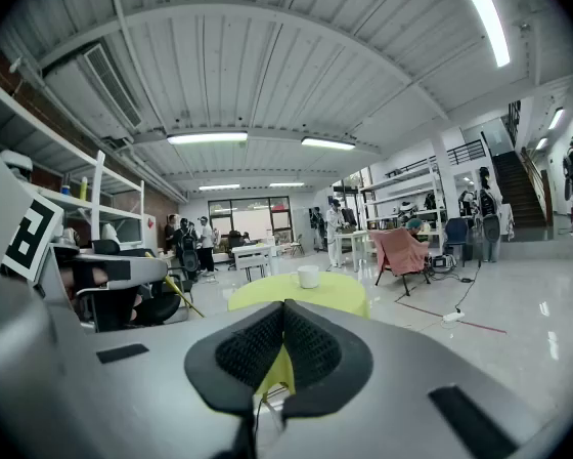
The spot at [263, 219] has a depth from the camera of 221.6 in.
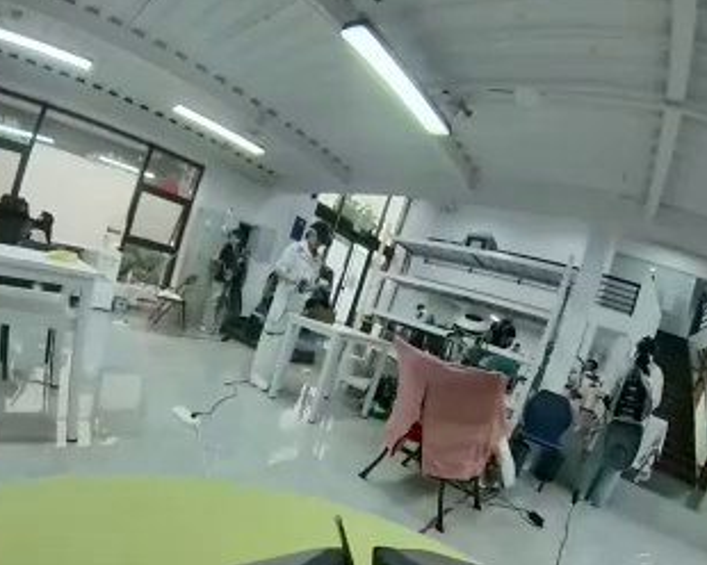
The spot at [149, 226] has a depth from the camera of 192.6 in.
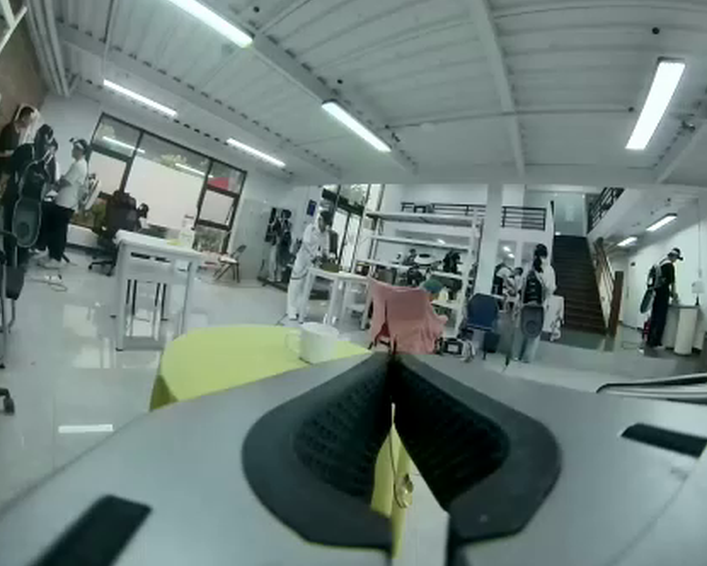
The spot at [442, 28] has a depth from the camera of 56.4 in.
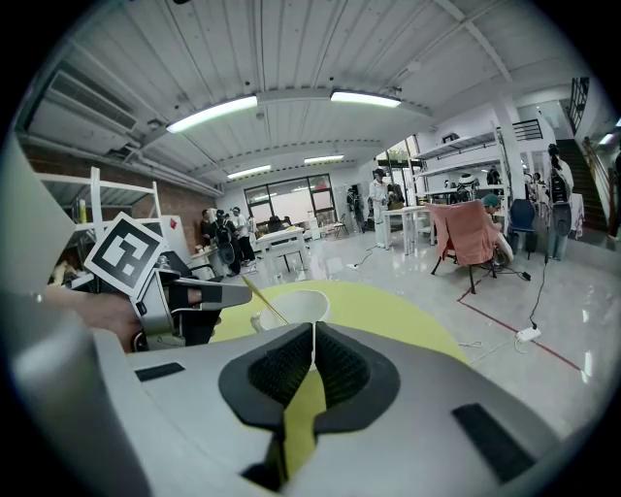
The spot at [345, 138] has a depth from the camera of 147.5 in.
